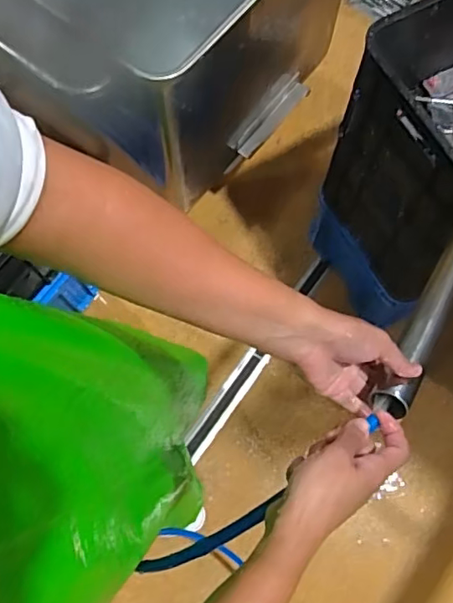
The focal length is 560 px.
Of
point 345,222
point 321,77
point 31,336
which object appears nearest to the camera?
point 31,336

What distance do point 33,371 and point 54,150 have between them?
132 millimetres

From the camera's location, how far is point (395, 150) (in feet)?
3.028

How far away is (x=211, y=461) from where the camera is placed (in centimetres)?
135.6

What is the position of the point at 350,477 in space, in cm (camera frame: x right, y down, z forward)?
(9.4, 13.3, 41.1)

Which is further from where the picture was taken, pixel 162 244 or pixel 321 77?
pixel 321 77

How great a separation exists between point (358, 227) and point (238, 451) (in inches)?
24.01

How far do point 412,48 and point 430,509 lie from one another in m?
1.022

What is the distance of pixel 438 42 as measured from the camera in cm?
101.9

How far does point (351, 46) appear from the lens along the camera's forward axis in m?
1.636

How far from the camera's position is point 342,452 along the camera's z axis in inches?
16.41

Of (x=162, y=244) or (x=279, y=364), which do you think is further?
(x=279, y=364)

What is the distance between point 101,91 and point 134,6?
543 millimetres

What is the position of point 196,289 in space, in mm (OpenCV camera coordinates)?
(-21, -8, 393)

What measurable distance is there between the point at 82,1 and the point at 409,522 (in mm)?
1461

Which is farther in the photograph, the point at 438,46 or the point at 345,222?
the point at 345,222

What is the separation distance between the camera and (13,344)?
12.66 inches

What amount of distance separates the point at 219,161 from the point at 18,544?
1179 mm

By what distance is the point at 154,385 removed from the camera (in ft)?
2.144

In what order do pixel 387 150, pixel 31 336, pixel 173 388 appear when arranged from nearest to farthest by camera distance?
pixel 31 336
pixel 173 388
pixel 387 150

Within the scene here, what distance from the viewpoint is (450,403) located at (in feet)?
4.512

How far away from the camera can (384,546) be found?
1.292 m

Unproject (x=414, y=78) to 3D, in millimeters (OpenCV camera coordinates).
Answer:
(355, -422, 1042)
